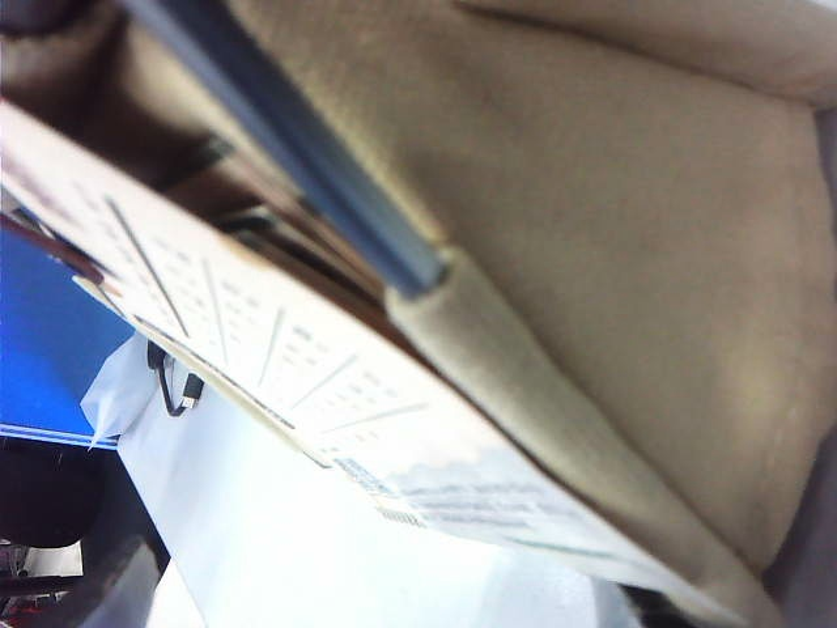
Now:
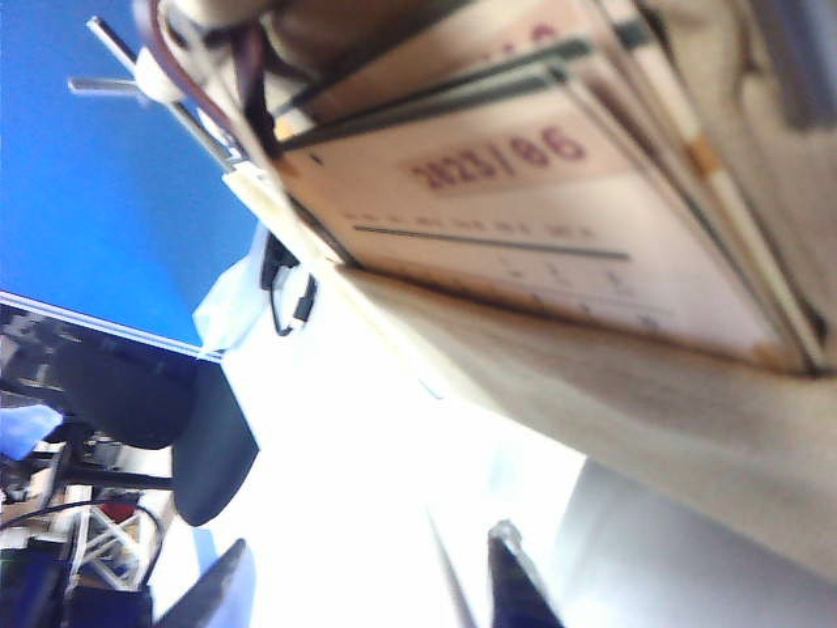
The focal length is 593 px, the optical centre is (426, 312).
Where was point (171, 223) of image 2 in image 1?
[49, 311]
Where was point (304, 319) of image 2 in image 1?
[195, 397]
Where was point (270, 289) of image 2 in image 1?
[160, 368]
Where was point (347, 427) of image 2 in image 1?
[243, 505]
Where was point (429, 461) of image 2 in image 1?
[320, 530]
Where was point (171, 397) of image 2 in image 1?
[76, 487]
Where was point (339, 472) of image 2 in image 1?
[238, 554]
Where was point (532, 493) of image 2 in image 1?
[412, 550]
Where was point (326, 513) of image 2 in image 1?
[228, 598]
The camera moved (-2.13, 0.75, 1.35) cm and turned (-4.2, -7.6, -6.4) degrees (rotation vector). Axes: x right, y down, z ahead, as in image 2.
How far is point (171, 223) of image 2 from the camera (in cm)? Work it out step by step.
In image 1: (49, 311)
Lens distortion: small
With the camera's turn undone = (49, 311) rotated by (4.2, 7.6, 6.4) degrees = (154, 234)
Disparity in x = 154 - 171 = -17 px
Pixels from centre = 154 - 426 = -272 px
Depth = (focal length * move right - pixels from centre * move ahead) / disparity = (593 * (-2.13) - (-272) * 1.35) / (-17) = (-1263.09 - (-367.2)) / (-17) = -895.89 / (-17) = 52.7 cm
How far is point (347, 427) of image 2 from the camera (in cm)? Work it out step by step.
In image 1: (243, 505)
Lens distortion: small
With the camera's turn undone = (243, 505) rotated by (4.2, 7.6, 6.4) degrees = (312, 437)
Disparity in x = 312 - 347 = -35 px
Pixels from centre = 312 - 426 = -114 px
Depth = (focal length * move right - pixels from centre * move ahead) / disparity = (593 * (-2.13) - (-114) * 1.35) / (-35) = (-1263.09 - (-153.9)) / (-35) = -1109.19 / (-35) = 31.7 cm
